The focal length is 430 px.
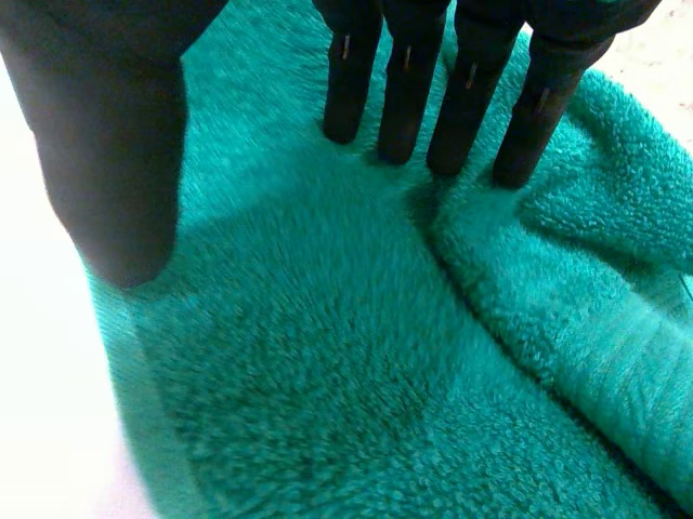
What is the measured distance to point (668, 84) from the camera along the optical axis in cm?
52.2

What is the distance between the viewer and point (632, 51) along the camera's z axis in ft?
1.750

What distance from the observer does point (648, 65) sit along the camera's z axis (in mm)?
529
